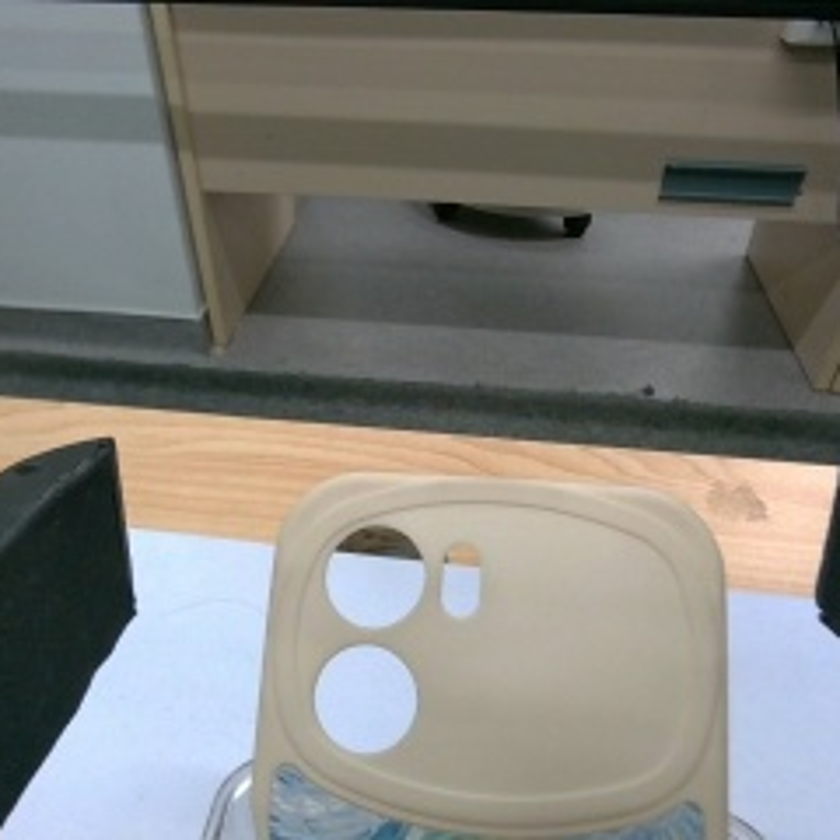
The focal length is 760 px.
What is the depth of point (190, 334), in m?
1.516
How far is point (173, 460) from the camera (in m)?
0.351
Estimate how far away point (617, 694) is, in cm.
12.9
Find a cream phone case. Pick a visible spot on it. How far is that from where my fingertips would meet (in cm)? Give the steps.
Where the fingertips would meet: pixel (467, 463), depth ≈ 11.2 cm
Cream phone case: pixel (491, 677), depth ≈ 13.1 cm
Forward = object depth - fingertip depth = 13.1 - 11.2 = 1.9 cm
Right of the fingertips ≈ 0.6 cm
Down from the fingertips ≈ 3.8 cm
Total distance = √(forward² + right² + down²) = √(1.9² + 0.6² + 3.8²) = 4.3 cm
